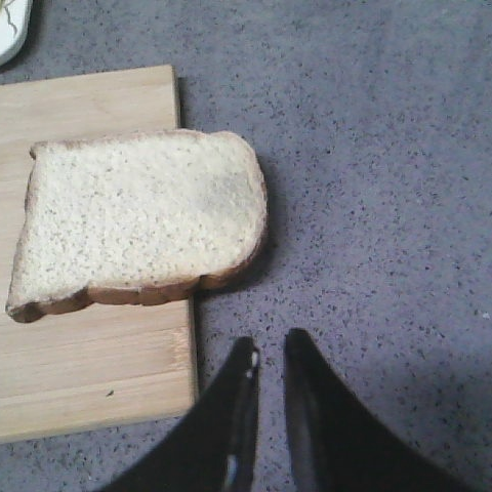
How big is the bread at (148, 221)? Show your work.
Physical size ≈ 13.8 cm
Edge pixels: (21, 233), (267, 210)
Apparent size = √((267 − 21)² + (233 − 210)²) = 247 px
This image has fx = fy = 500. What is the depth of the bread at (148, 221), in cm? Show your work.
Distance from the camera = focal length × physical size ÷ apparent size = 500 × 13.8 ÷ 247 = 27.9 cm
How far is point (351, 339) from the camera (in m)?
0.278
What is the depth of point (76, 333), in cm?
27.0
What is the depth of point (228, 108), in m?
0.366
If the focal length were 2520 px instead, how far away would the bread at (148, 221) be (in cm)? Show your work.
Distance from the camera = focal length × physical size ÷ apparent size = 2520 × 13.8 ÷ 247 = 140.8 cm
